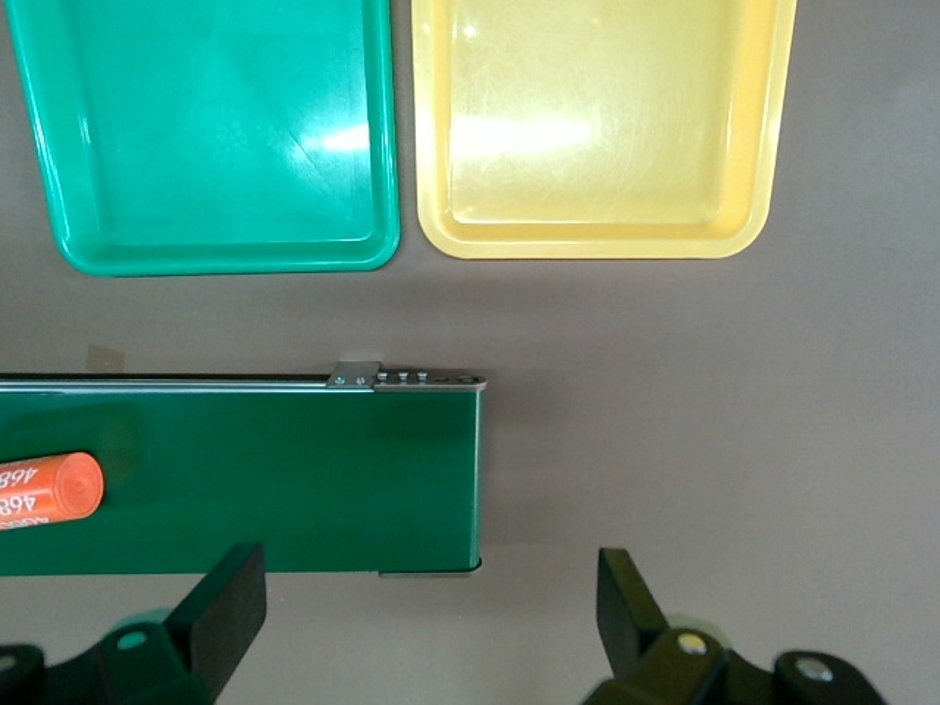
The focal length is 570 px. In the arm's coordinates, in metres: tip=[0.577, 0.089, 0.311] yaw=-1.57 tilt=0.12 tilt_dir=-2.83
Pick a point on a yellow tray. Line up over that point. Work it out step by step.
Yellow tray: at (592, 128)
Spot straight below the gripper: (442, 340)
Gap right in the image ≈ 0.119 m
Gap up in the image ≈ 0.165 m
Image right, in the arm's axes = (cos(yaw), sin(yaw)) = (cos(-1.57), sin(-1.57)) = (0.001, -1.000)
Image up, in the arm's axes = (-sin(yaw), cos(yaw)) = (1.000, 0.001)
Move = gap right × image right + gap up × image up = 0.119 × (0.001, -1.000) + 0.165 × (1.000, 0.001) = (0.165, -0.119) m
New position = tip + move = (0.577, 0.089) + (0.165, -0.119) = (0.742, -0.030) m
Length of the move = √(0.165² + (-0.119)²) = 0.203 m
Already lined up (within 0.02 m)? 0.203 ≥ 0.02, so no
